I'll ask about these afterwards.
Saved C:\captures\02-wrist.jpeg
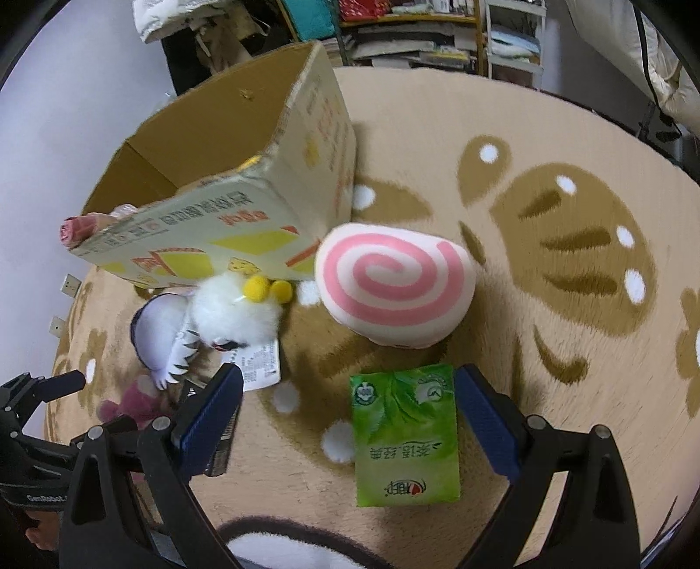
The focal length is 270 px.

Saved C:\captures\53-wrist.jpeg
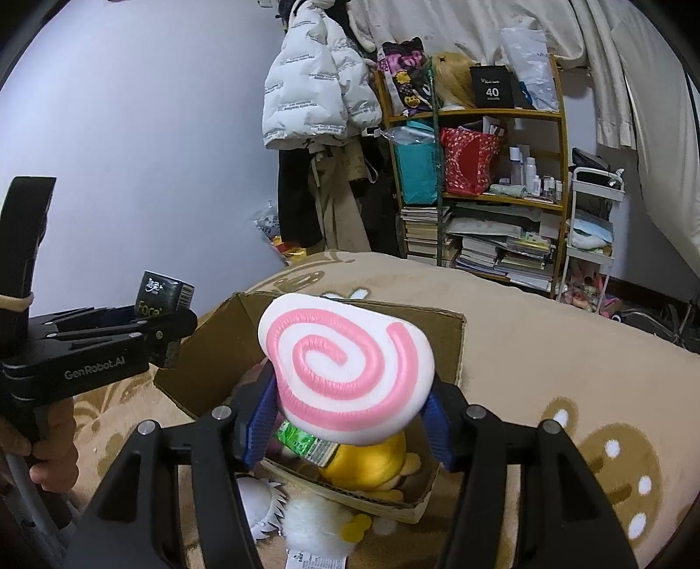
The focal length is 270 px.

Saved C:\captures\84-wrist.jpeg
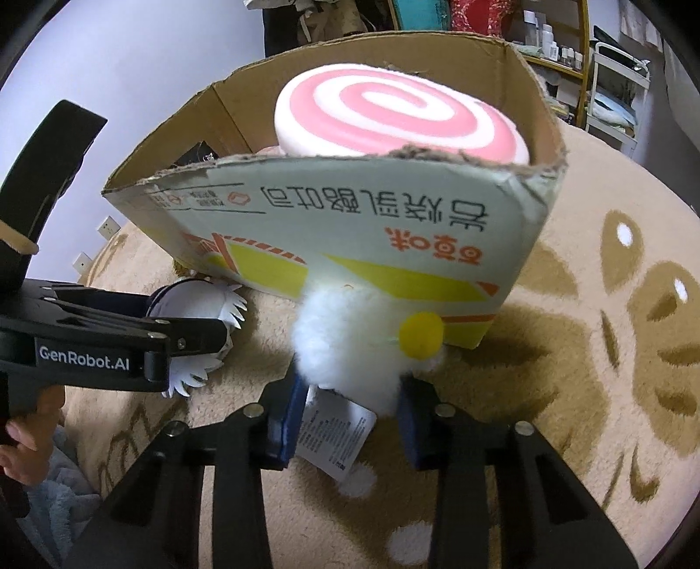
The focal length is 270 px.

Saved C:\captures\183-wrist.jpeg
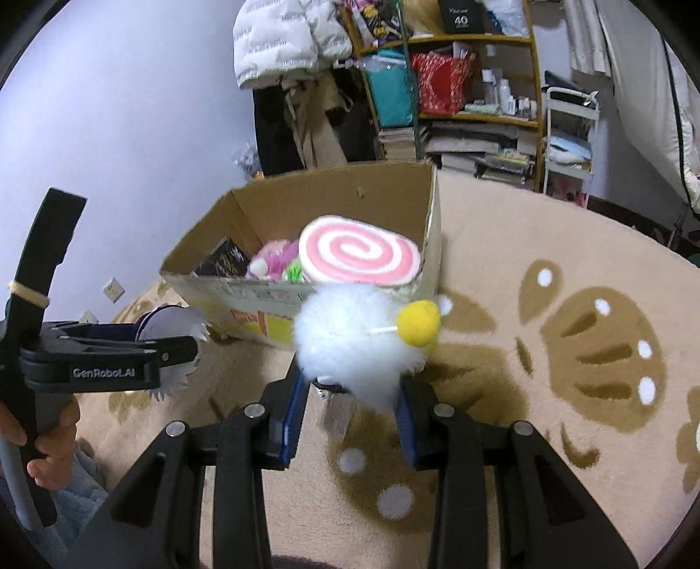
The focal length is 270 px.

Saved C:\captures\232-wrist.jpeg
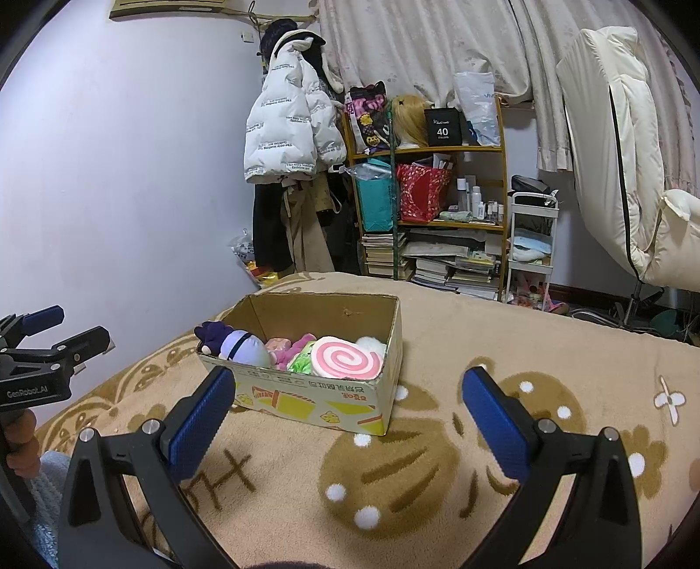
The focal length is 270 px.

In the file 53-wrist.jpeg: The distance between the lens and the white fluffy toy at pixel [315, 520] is 13.7 centimetres.
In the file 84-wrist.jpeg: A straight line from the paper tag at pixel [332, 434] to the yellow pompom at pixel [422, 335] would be 7.1 centimetres long.
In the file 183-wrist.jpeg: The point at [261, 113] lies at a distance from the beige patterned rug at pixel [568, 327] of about 122.5 centimetres.
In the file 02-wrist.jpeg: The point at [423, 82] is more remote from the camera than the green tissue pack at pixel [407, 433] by 16.1 centimetres.
